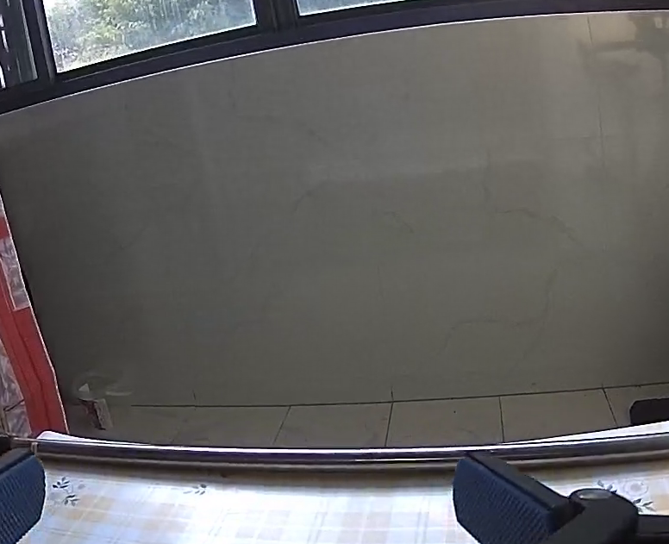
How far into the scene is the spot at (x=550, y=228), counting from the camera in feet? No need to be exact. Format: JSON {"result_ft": 5}
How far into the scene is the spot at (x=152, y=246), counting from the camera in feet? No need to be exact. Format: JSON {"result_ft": 6}
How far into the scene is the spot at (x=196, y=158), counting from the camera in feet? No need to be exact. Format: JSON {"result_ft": 5}
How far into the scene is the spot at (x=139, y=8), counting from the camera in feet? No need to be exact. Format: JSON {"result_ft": 6}
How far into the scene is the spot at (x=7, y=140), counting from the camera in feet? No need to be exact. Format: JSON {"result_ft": 6}
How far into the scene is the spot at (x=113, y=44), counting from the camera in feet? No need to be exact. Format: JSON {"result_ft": 6}
